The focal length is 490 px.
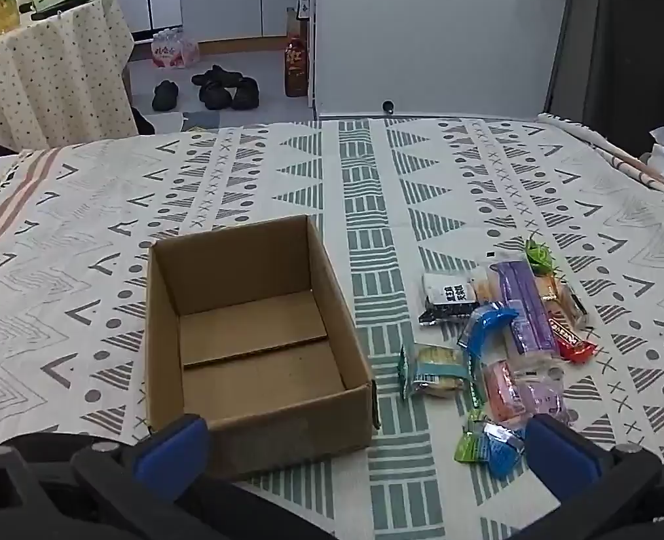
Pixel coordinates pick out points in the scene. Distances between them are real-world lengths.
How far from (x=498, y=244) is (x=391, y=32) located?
132.7 centimetres

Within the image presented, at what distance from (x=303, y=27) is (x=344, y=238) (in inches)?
68.12

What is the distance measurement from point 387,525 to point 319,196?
455 mm

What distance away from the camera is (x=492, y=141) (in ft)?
2.588

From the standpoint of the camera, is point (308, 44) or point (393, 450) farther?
point (308, 44)

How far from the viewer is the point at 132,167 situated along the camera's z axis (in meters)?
0.771

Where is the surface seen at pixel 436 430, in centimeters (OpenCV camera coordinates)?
(8.8, 13.6, 39.3)

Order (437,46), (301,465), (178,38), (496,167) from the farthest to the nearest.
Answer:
(178,38) > (437,46) > (496,167) > (301,465)

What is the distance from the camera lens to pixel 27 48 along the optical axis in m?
0.793

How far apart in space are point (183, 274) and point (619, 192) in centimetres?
61.6

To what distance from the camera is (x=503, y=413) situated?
39.0 cm

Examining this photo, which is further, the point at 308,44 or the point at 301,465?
the point at 308,44

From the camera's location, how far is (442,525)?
331 millimetres

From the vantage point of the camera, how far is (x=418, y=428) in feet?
1.290

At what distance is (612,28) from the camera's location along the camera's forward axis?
0.728 meters

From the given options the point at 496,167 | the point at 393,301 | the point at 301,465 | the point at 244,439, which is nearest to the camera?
the point at 244,439

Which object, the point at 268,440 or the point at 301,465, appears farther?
the point at 301,465

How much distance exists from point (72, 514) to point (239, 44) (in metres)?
3.026

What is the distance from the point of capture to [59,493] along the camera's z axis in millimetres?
76

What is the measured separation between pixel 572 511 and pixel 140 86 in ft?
8.903

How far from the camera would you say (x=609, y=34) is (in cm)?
74.0

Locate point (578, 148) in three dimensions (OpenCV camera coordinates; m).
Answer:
(0.426, -0.219, 0.756)

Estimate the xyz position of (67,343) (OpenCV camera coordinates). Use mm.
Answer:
(-284, 74, 461)
